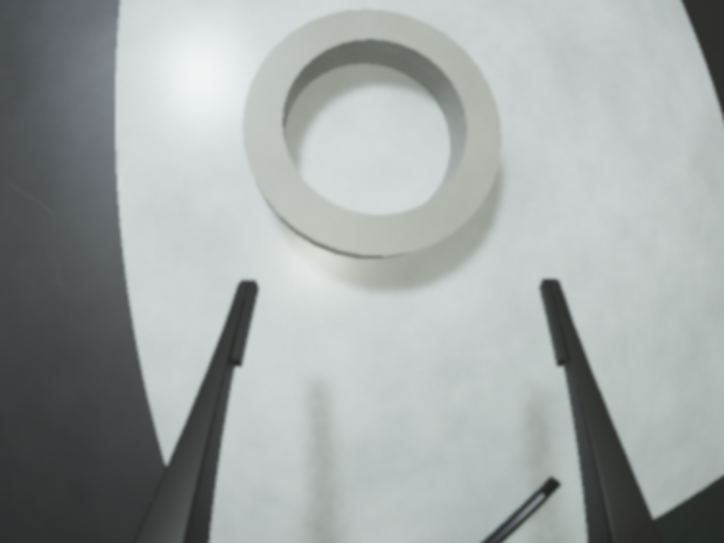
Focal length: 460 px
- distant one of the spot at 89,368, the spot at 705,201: the spot at 705,201
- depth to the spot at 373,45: 18.2 cm
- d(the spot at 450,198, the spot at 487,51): 9.2 cm
